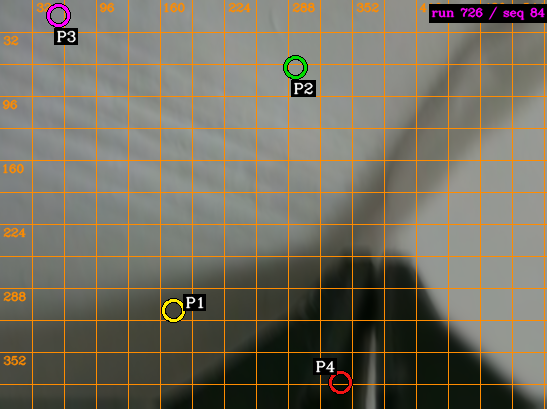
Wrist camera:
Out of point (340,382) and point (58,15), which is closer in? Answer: Point (340,382)
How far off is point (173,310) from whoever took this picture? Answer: 13.8 cm
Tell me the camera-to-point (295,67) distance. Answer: 14.7 cm
